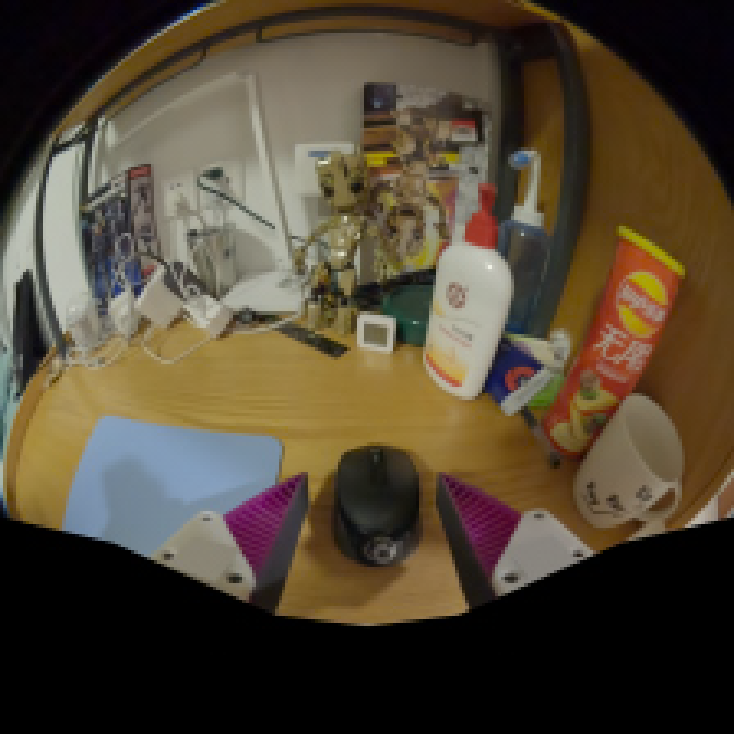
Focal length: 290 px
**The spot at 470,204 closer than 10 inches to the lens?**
no

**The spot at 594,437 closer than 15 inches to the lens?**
yes

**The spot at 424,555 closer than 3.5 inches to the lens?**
no

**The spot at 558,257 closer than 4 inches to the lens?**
no

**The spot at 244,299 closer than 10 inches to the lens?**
no

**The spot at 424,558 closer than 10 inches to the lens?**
yes

